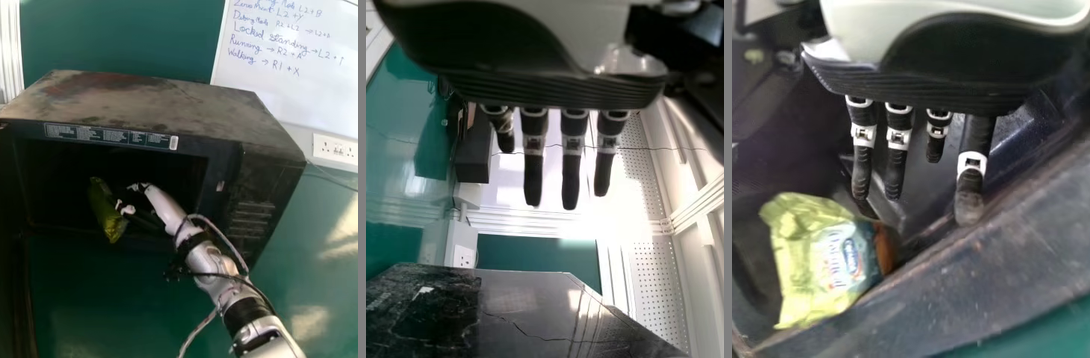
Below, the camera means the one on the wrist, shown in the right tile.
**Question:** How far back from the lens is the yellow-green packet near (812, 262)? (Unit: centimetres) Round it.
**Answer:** Roughly 11 cm.

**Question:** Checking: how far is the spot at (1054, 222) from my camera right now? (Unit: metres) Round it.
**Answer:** Looks like 0.07 m.

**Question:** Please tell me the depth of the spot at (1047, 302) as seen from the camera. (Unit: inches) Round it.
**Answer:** I'd say 3 in.

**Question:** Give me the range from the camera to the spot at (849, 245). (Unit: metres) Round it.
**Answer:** Its depth is about 0.12 m.

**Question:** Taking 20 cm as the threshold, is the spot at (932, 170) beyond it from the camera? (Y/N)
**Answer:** Y

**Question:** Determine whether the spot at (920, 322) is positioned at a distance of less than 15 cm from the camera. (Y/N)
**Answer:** Y

